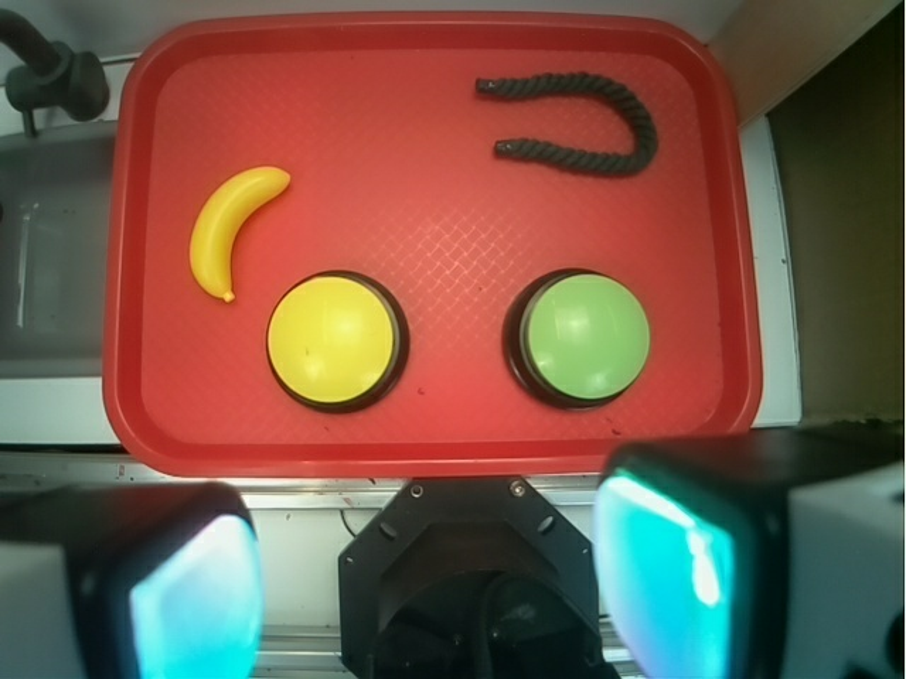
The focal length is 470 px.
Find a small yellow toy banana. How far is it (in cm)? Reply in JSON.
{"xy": [232, 227], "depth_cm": 28.3}
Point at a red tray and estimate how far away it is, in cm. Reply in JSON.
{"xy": [425, 140], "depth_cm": 30.3}
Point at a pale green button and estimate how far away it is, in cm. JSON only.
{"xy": [583, 337], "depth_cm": 26.3}
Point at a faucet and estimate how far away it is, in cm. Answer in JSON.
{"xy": [50, 78], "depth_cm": 27.3}
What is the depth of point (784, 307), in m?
0.305
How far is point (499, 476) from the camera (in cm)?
27.5
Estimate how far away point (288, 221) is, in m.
0.298
